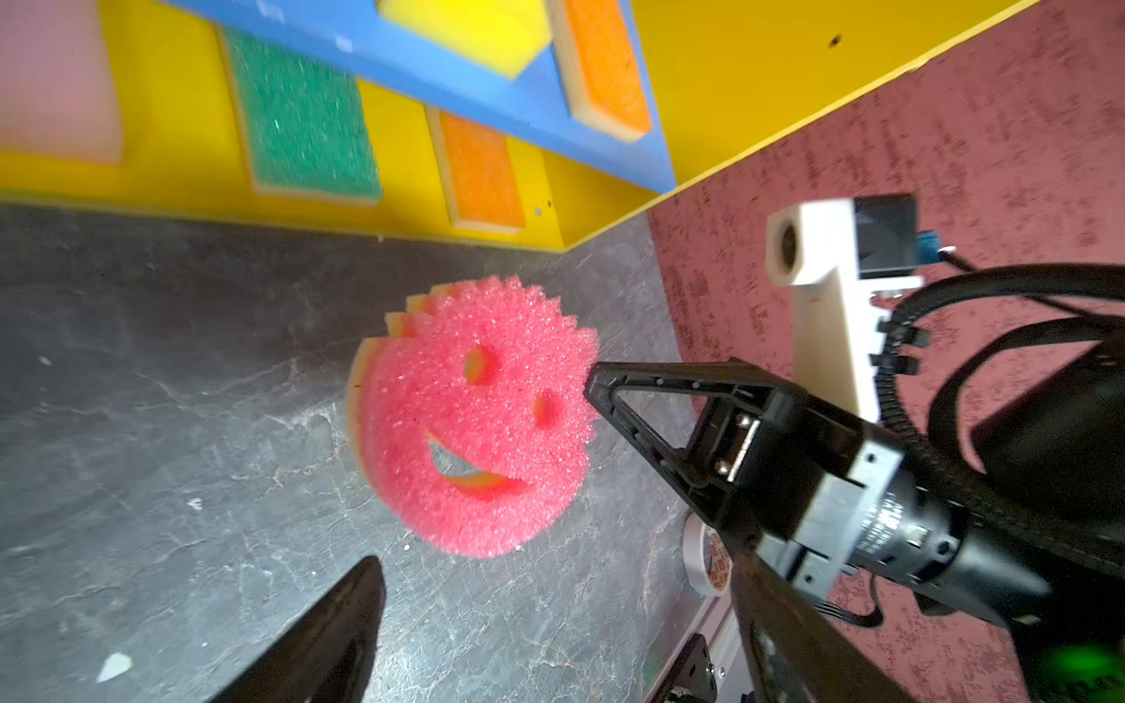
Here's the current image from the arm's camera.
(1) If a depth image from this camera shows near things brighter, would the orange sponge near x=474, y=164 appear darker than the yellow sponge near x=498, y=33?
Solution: yes
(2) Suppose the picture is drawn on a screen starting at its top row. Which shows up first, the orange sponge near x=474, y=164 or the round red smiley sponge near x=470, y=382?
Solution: the orange sponge
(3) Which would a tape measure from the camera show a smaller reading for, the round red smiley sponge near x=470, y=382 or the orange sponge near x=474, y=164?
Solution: the round red smiley sponge
